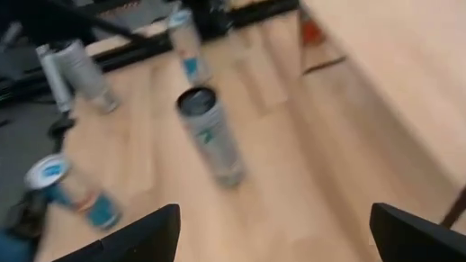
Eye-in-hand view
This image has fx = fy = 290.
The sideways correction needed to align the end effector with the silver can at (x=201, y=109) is 7.1 centimetres to the left.
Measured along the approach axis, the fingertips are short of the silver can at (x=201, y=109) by 24.7 centimetres.
